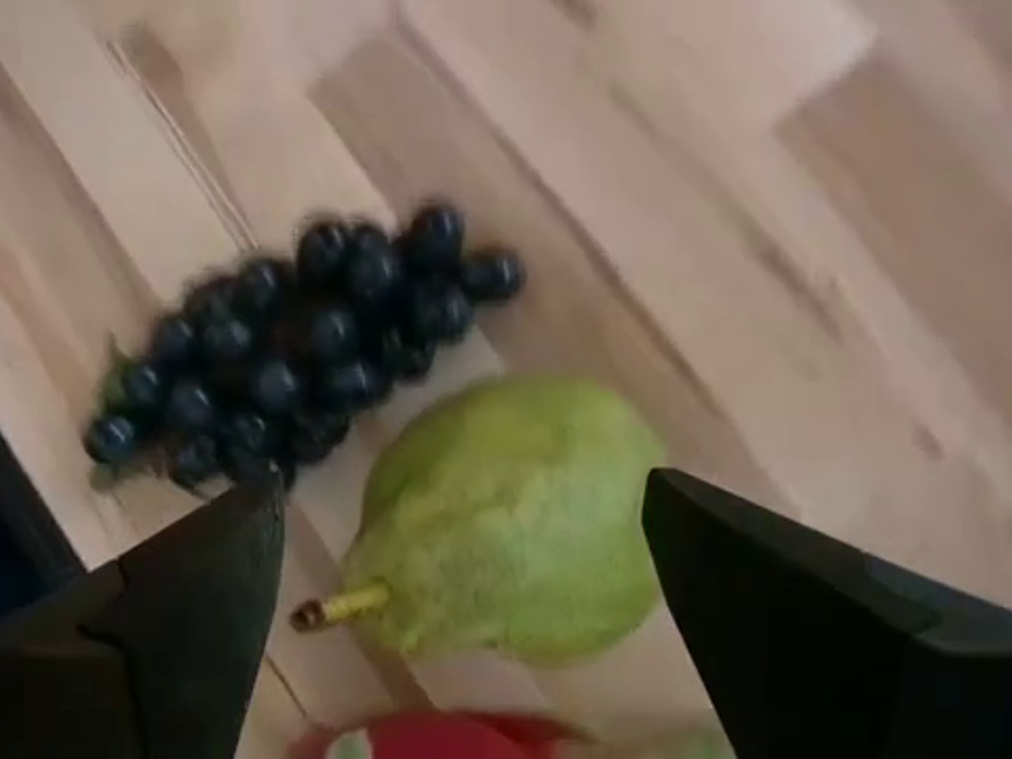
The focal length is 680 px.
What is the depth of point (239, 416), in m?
0.202
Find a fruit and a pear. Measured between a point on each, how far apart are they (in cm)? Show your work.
Fruit: pixel (492, 275), depth ~ 18.8 cm
Pear: pixel (496, 559), depth ~ 14.5 cm
Gap across the image ~ 6.7 cm
Depth gap = 18.8 - 14.5 = 4.3 cm
Distance = sqrt(gap across the image**2 + depth gap**2) = sqrt(6.7**2 + 4.3**2) = 8.0 cm
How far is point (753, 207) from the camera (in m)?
0.189
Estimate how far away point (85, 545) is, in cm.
27.0
